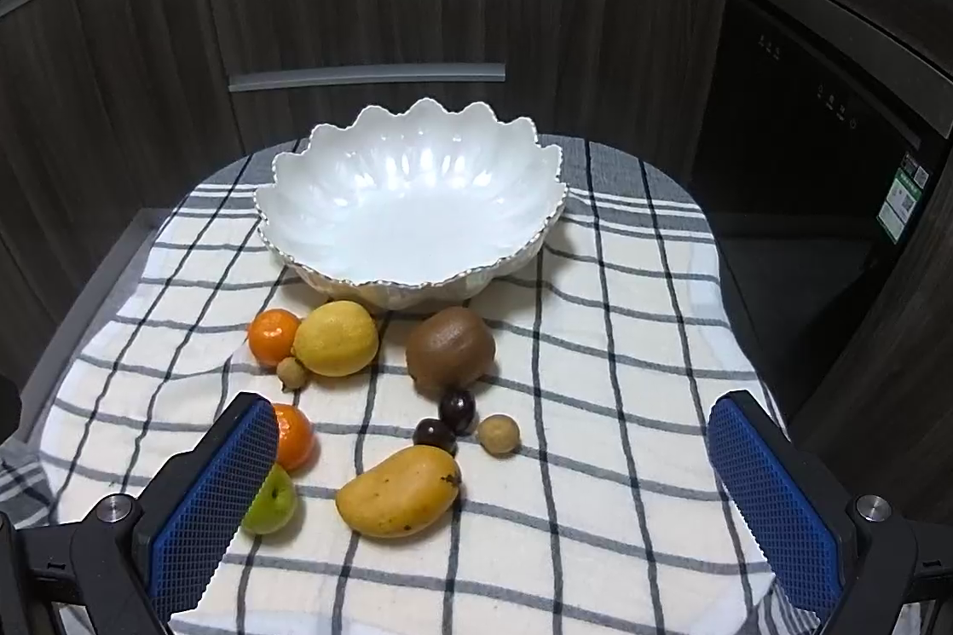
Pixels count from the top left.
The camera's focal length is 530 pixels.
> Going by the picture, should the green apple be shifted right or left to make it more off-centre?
Left
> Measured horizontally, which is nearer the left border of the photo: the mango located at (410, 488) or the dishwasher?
The mango
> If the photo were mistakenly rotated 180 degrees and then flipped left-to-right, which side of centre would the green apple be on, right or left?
Left
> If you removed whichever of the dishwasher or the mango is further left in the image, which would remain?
The dishwasher
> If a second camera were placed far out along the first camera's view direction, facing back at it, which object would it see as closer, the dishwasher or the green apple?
The dishwasher
